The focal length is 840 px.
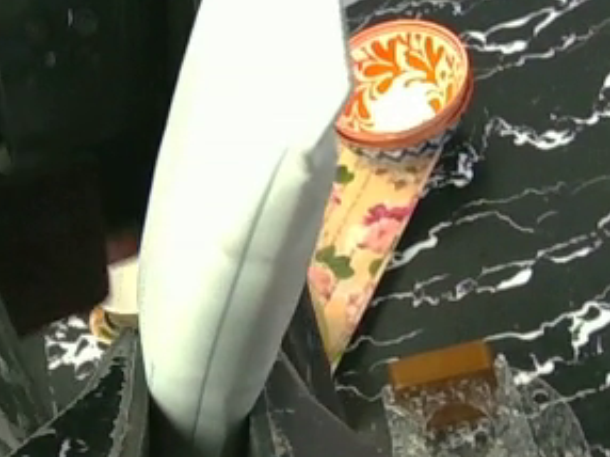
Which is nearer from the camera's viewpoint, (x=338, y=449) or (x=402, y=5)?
(x=338, y=449)

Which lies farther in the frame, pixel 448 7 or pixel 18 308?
pixel 448 7

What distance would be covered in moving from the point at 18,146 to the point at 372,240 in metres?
0.491

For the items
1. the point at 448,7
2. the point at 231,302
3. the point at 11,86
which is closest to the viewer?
the point at 231,302

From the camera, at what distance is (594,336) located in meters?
0.568

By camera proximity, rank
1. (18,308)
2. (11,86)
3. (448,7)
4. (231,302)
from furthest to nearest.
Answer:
(448,7), (18,308), (11,86), (231,302)

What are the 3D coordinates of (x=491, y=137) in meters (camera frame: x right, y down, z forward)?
(0.146, -0.072, 0.682)

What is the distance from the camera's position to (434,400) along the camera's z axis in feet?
1.627

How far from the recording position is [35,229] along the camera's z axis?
0.624 feet

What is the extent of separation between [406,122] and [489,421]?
27.6cm

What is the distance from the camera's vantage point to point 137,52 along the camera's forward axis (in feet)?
0.589

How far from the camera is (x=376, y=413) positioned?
0.578m

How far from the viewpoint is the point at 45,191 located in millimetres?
186

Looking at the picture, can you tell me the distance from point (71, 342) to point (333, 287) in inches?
8.90

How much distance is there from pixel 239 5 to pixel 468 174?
1.968 feet

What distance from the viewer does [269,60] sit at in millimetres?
77

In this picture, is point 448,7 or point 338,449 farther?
point 448,7

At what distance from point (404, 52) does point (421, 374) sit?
0.297m

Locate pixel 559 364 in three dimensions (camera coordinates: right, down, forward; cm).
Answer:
(16.5, 8.9, 56.3)

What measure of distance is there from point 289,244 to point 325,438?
2.6 centimetres

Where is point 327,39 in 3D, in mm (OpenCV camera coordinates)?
(2, -17, 76)

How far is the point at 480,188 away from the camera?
0.658m

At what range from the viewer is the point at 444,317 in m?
0.604
